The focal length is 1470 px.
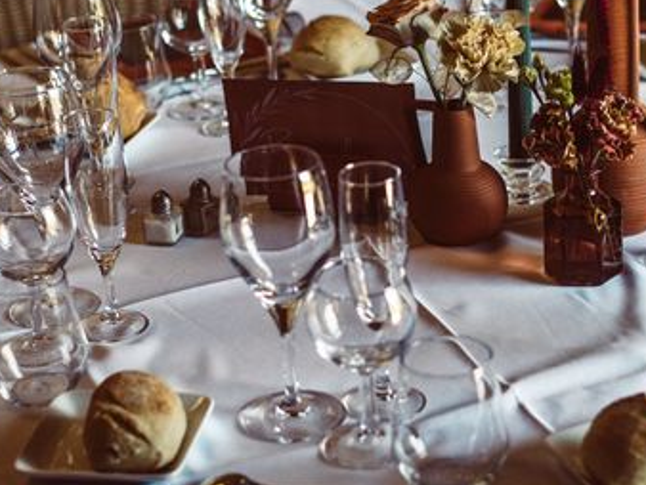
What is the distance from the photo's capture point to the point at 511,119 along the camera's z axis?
1.80 meters

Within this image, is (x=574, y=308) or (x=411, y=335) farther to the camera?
(x=574, y=308)

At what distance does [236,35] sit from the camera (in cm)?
204

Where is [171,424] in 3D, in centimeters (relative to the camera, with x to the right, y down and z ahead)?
(-13, 16, 128)

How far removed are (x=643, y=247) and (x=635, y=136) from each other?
124 millimetres

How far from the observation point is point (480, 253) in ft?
5.41

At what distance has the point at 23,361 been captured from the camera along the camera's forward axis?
4.83 ft

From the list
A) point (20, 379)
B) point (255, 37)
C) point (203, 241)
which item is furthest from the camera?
point (255, 37)

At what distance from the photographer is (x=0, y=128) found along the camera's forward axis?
1.69 meters

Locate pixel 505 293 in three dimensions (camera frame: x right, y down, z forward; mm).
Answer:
(195, 54, 1562)

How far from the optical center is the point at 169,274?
166cm

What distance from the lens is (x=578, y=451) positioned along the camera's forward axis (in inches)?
49.3

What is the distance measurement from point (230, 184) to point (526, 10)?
1.92 ft

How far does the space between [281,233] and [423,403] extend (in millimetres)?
200

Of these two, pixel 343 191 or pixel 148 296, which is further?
pixel 148 296

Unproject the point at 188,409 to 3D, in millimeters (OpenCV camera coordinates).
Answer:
(-124, 154, 1362)

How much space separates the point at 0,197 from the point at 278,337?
1.03 ft

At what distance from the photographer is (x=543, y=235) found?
162 centimetres

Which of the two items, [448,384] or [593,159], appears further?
[593,159]

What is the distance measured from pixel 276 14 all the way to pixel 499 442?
103 cm

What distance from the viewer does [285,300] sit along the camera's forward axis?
135 cm

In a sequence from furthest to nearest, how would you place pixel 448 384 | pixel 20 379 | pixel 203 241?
pixel 203 241, pixel 20 379, pixel 448 384

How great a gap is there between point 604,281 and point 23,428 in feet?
2.03
